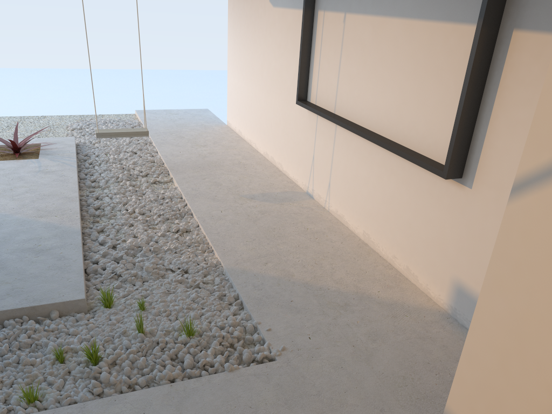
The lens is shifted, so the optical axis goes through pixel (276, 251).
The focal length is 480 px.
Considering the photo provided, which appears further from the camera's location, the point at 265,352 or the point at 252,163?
the point at 252,163

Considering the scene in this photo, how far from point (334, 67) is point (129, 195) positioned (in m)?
1.99

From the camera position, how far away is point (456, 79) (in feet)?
7.91

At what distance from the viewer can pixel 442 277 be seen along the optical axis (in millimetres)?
2726

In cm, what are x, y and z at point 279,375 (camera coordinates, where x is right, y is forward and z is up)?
(2, 218, -57)

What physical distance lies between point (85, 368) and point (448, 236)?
6.48ft

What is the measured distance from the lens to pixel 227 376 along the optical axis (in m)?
2.16

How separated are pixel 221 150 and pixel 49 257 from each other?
9.28 feet

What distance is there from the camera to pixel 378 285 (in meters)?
2.94

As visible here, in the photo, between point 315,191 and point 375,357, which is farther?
point 315,191

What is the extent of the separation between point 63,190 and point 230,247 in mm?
1601

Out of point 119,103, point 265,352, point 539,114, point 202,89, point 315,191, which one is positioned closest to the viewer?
point 539,114

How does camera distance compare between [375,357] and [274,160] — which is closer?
[375,357]

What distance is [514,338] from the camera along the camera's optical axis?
4.10 feet

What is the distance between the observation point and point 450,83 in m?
2.45

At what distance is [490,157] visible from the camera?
2.29 m

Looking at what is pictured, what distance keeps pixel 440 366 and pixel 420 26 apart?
5.97 feet

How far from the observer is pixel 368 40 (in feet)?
10.1

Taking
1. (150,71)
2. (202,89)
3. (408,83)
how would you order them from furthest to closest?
(150,71)
(202,89)
(408,83)

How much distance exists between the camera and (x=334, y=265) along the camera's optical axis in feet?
10.3

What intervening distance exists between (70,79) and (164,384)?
13114mm

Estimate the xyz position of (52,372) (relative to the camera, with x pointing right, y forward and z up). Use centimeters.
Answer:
(-101, 215, -54)

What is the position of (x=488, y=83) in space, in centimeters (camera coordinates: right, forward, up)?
(100, 225, 80)
